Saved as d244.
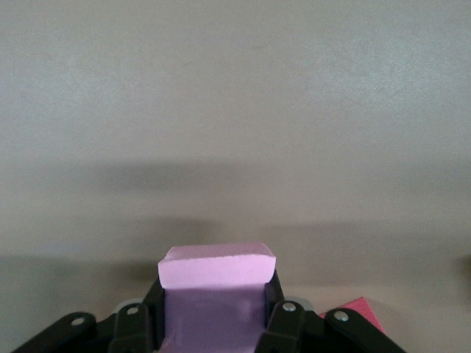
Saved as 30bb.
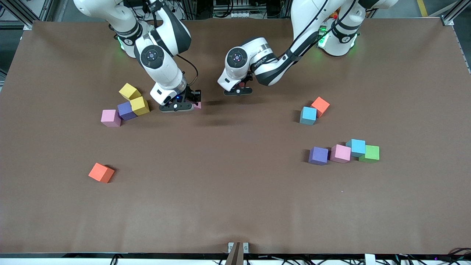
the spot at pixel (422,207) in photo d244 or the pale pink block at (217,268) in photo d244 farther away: the spot at pixel (422,207) in photo d244
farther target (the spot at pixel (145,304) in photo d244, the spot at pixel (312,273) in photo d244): the spot at pixel (312,273) in photo d244
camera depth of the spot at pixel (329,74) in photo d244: 25.1 cm
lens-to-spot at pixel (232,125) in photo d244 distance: 26.8 cm
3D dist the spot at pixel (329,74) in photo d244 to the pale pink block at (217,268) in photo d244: 20.0 cm
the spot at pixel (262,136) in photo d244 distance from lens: 26.7 cm
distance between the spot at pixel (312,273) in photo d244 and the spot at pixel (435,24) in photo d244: 24.7 cm
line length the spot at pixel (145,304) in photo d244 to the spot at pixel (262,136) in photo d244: 18.5 cm
